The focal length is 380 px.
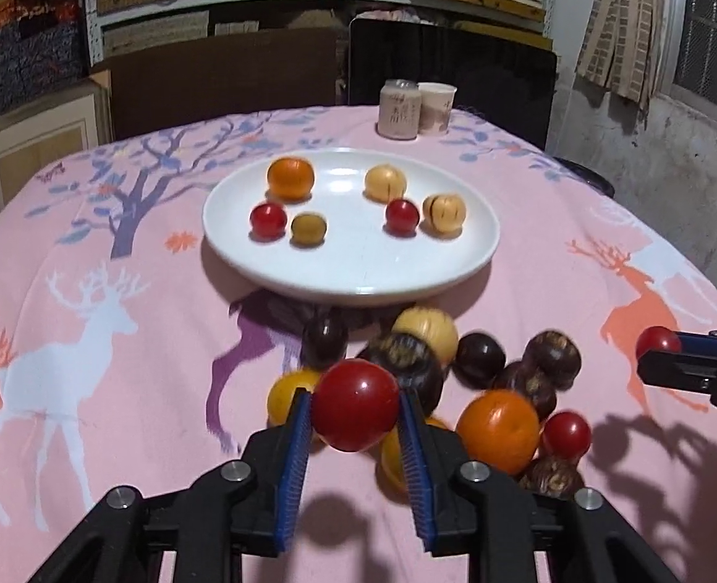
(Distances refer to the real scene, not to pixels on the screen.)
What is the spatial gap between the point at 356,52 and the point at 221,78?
1.586 ft

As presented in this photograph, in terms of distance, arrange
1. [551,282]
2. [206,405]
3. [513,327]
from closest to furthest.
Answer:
[206,405] < [513,327] < [551,282]

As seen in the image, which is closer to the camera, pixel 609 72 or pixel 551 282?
pixel 551 282

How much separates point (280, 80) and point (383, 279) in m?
1.235

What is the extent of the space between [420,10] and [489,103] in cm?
50.1

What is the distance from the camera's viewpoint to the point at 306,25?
118.8cm

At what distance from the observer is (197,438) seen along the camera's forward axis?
0.184 metres

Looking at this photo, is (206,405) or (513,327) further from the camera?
(513,327)

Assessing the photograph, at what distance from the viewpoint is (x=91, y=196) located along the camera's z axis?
15.52 inches

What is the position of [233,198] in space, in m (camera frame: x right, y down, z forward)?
(-0.119, -0.090, 0.342)

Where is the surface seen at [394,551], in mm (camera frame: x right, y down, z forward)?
(17, 121, 147)

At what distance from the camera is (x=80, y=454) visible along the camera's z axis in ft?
0.516

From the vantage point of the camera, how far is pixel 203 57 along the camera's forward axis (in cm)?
106.5

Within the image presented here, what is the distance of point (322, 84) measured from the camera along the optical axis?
49.96 inches

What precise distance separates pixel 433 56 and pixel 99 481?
5.029 feet

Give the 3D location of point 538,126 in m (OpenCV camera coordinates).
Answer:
(0.865, -0.803, 1.566)

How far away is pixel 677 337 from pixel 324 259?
25.7cm

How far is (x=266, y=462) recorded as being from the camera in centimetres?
8.4

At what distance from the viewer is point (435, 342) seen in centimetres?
20.9

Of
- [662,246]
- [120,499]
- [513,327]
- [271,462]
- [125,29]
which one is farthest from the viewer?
[125,29]

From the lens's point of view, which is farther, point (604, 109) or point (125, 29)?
point (604, 109)

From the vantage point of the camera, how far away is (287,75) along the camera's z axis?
121.0 cm

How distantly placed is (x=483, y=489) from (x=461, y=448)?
0.020 meters
